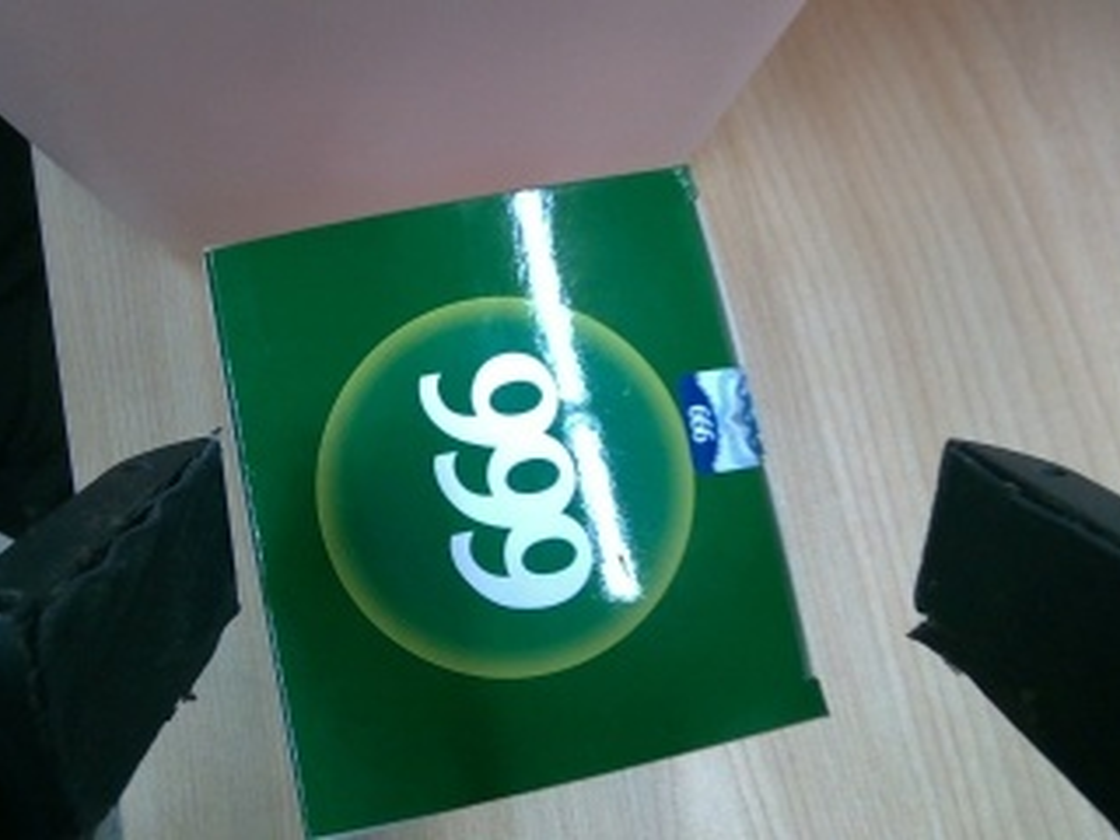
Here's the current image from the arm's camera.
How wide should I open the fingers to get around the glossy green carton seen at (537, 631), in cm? ~7.5 cm
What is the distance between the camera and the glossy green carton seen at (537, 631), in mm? ~108 mm
